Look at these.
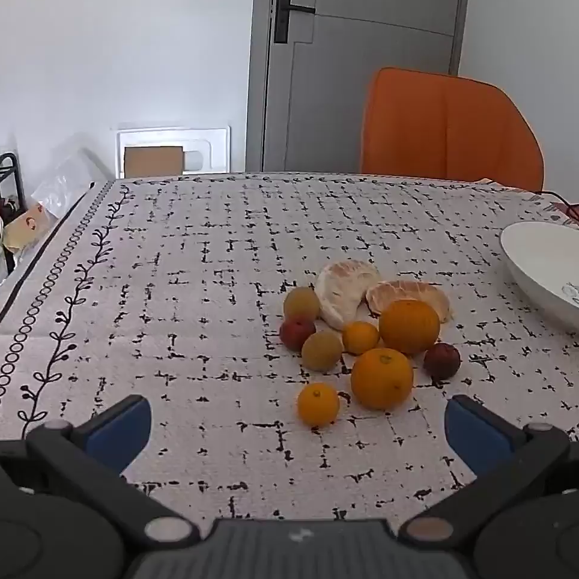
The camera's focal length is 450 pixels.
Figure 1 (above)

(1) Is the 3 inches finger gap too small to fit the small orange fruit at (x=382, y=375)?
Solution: No.
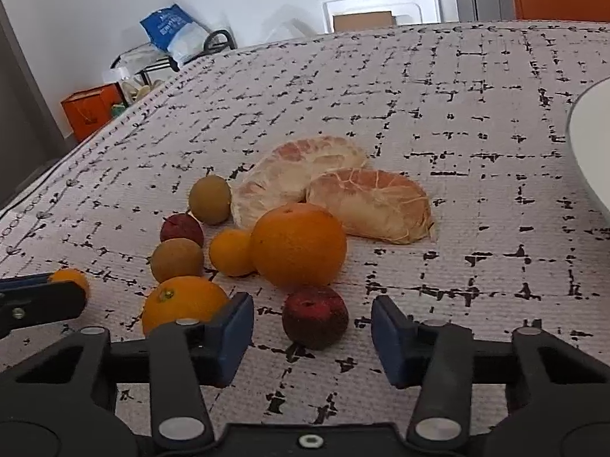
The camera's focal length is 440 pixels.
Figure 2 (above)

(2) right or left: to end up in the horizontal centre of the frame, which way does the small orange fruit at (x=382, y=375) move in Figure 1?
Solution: Left.
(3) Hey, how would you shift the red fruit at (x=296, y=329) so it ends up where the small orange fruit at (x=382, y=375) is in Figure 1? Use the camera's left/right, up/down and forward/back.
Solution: 2.0 inches to the right, 0.9 inches down and 1.9 inches back.
